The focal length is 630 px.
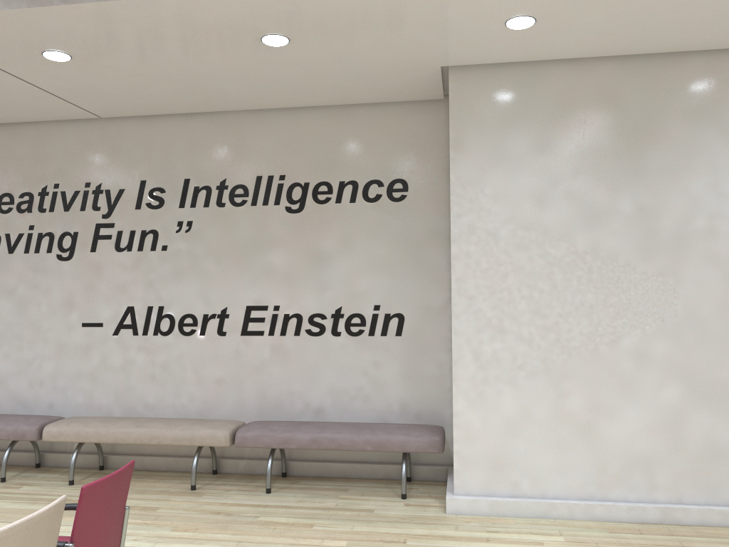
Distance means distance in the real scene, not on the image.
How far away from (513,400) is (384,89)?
285cm

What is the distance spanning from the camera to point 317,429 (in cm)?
547

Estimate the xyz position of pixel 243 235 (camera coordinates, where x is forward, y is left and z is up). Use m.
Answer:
(6.16, 1.18, 0.38)

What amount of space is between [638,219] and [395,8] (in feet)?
7.91

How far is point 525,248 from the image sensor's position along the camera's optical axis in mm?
4910

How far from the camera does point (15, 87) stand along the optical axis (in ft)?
17.8

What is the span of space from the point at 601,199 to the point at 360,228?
2.18 m

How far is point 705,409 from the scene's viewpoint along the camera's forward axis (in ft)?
15.4

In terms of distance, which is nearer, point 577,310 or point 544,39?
point 544,39

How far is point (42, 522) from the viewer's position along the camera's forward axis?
2.46 m

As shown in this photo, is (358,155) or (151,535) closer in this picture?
(151,535)

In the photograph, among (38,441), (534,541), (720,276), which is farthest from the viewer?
(38,441)

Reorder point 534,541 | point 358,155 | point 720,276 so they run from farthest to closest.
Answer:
1. point 358,155
2. point 720,276
3. point 534,541

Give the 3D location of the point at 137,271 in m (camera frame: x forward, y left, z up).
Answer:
(6.32, 2.28, 0.03)

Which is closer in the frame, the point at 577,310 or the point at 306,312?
the point at 577,310

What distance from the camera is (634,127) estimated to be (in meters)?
4.81

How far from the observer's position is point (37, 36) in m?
4.35

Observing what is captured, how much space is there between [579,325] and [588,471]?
1107 mm

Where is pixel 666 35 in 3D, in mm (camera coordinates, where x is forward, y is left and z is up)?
(4415, -2114, 1670)

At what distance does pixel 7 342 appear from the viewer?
256 inches

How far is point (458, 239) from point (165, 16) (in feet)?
8.60

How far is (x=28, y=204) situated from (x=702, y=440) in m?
6.55

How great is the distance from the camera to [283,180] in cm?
611
